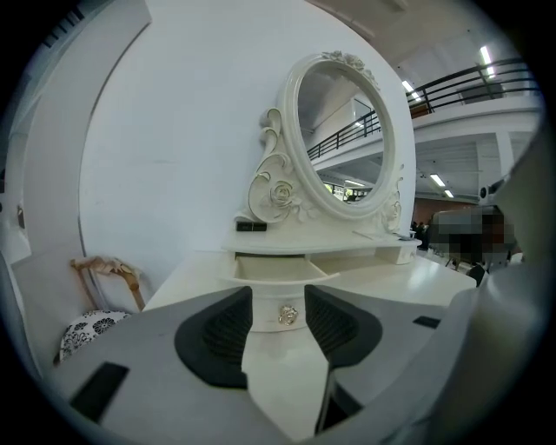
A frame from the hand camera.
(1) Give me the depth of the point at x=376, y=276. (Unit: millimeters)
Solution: 300mm
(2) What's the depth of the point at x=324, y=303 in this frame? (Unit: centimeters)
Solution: 6.2cm
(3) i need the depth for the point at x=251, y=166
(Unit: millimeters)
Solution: 326mm
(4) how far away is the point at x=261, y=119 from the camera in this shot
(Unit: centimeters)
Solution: 29.8cm
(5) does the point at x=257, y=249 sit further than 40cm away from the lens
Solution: no
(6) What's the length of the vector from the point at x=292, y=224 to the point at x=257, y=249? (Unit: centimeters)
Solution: 16.9cm
